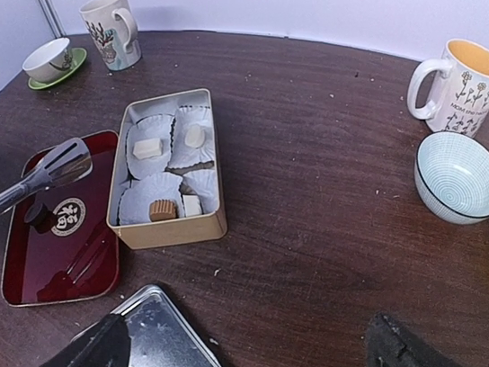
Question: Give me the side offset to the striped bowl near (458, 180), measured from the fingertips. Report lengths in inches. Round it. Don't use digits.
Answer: right by ten inches

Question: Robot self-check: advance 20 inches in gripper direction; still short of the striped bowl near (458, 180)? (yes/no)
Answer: no

